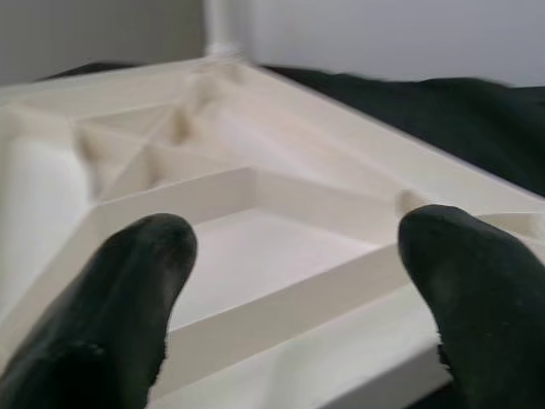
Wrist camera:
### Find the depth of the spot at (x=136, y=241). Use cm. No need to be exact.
8 cm

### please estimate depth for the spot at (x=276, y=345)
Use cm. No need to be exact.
16 cm

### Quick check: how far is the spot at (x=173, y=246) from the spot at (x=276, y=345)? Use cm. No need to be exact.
9 cm

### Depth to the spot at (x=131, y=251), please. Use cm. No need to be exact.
8 cm

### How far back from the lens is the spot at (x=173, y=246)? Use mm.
87 mm

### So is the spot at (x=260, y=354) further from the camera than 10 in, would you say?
no

